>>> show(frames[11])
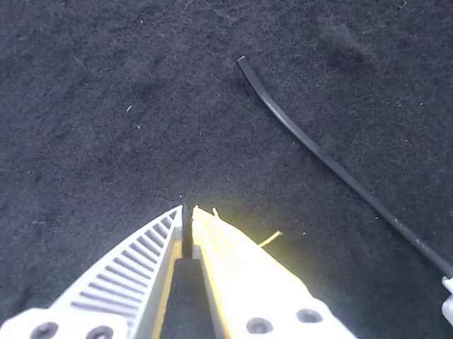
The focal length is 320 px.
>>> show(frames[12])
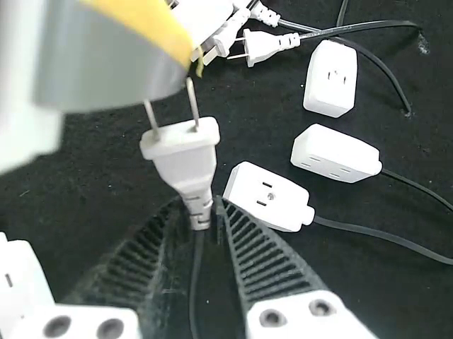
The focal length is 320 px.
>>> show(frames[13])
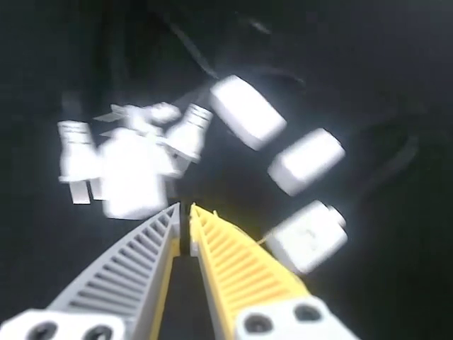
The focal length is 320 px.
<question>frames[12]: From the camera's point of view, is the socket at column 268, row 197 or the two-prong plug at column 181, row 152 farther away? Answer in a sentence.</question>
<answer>The socket is farther.</answer>
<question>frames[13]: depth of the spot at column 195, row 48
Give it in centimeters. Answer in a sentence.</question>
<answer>Its depth is about 27.4 cm.</answer>
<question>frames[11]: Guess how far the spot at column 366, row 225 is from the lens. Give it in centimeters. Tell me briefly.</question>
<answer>Looks like 13.5 cm.</answer>
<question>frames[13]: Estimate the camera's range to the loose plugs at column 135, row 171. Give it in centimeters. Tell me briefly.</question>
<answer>19.4 cm.</answer>
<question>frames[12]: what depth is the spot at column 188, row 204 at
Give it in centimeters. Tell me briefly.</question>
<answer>Depth: 11.8 cm.</answer>
